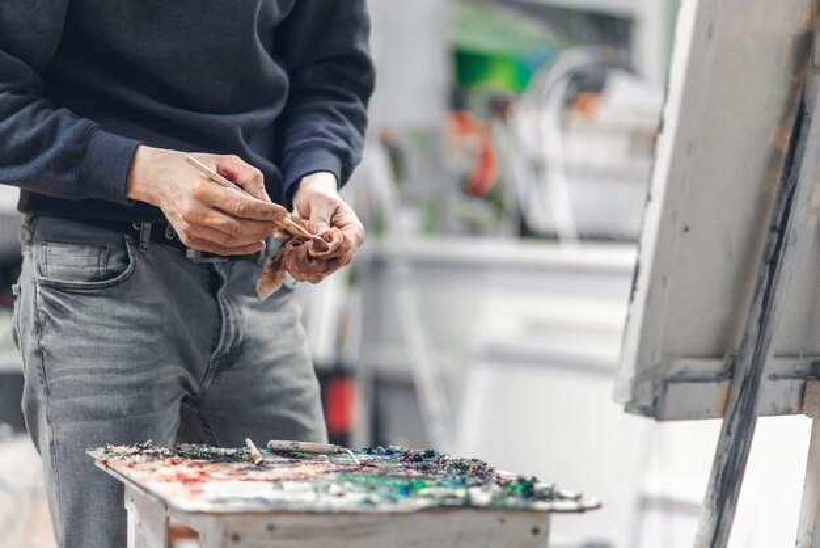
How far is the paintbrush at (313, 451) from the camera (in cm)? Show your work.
Opposite edges: (267, 445), (360, 459)
True size across the view ≈ 13.2 cm
Size in pixels = √((360 − 267)² + (459 − 445)²) = 94 px
Focal length ≈ 1900 px
Distance = focal length × true size / size in pixels = 1900 × 13.2 / 94 = 266.8 cm
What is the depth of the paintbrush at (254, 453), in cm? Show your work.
Opposite edges: (246, 437), (260, 464)
True size across the view ≈ 4.1 cm
Size in pixels = √((260 − 246)² + (464 − 437)²) = 30 px
Distance = focal length × true size / size in pixels = 1900 × 4.1 / 30 = 259.7 cm
